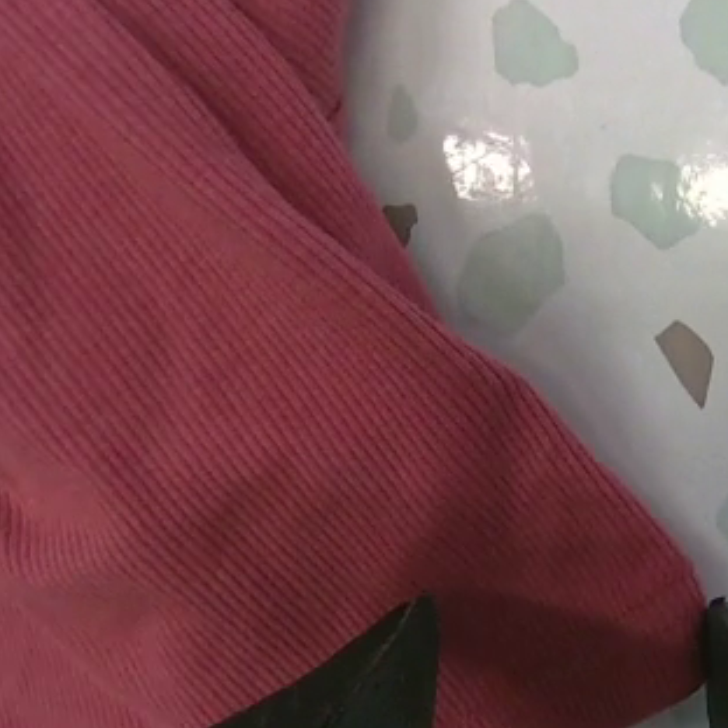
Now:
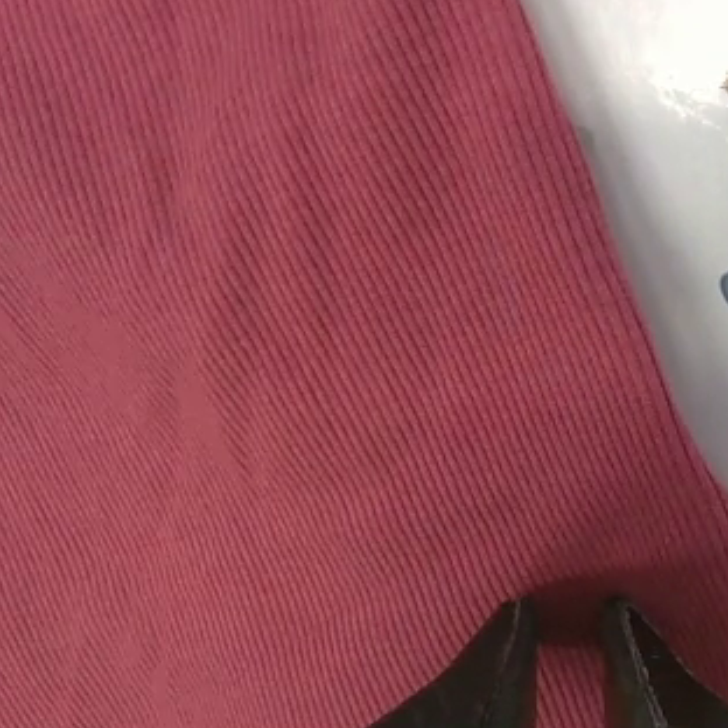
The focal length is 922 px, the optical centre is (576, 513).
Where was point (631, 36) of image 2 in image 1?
out of view
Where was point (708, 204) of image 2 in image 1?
out of view
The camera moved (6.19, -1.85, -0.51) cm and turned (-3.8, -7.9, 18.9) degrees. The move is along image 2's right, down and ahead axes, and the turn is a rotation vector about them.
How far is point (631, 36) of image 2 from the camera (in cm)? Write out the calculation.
Same point in image 1: out of view, so can't triangulate
Estimated depth ≈ 11.9 cm
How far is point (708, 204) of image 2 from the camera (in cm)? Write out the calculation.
Same point in image 1: out of view, so can't triangulate
Estimated depth ≈ 12.4 cm
